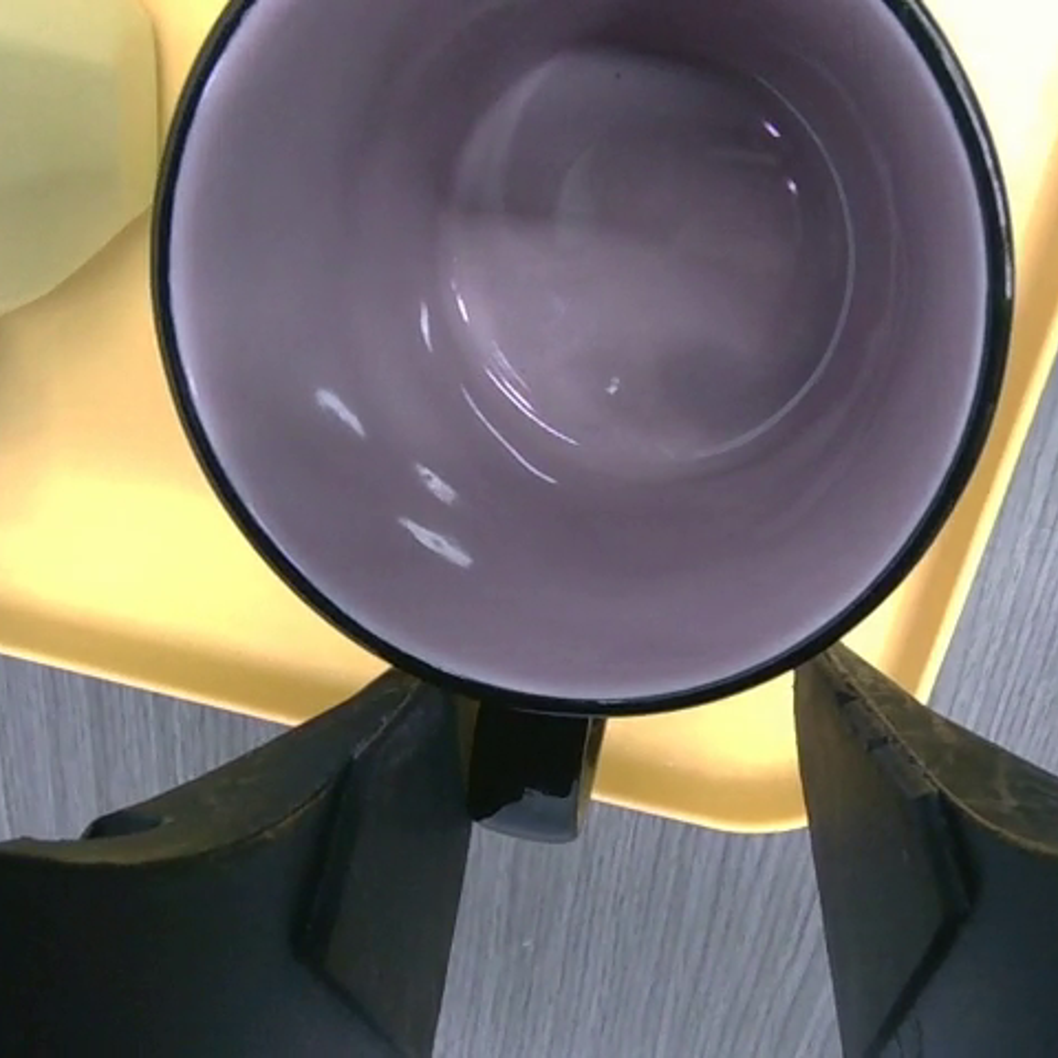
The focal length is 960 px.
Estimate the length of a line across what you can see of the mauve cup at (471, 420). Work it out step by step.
Real size: about 7.9 cm
Edges: (181, 420), (990, 420)
Size in pixels = 990 - 181 = 809 px
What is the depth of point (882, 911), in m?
0.094
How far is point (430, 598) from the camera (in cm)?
10.7
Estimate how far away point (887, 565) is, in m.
0.089
